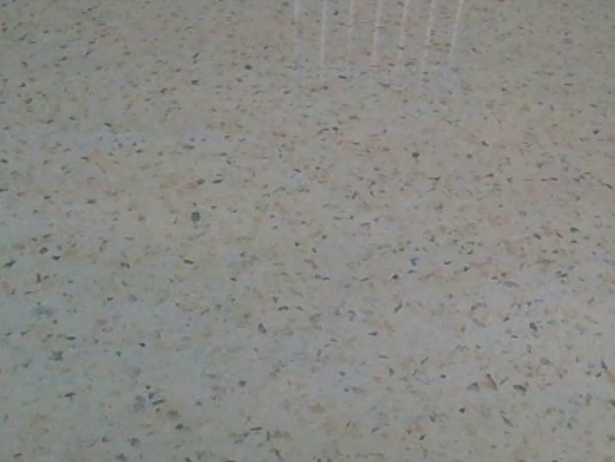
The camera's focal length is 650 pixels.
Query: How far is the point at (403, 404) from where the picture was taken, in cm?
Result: About 19.0 centimetres.
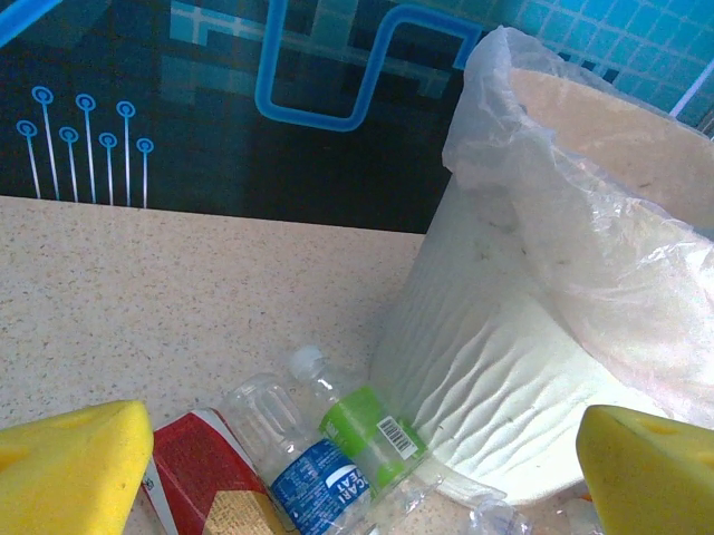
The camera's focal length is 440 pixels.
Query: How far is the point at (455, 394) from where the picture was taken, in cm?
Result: About 30.9 centimetres.
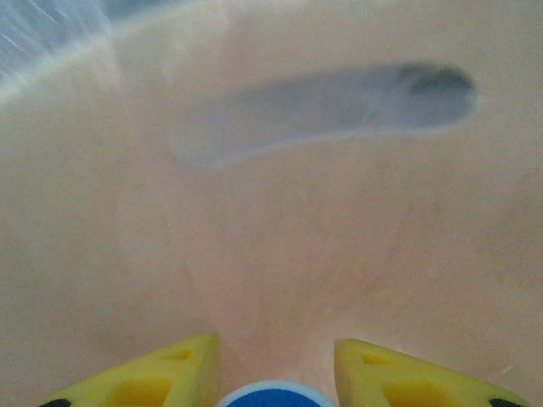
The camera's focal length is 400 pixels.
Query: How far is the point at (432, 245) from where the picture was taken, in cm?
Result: About 16.8 centimetres.
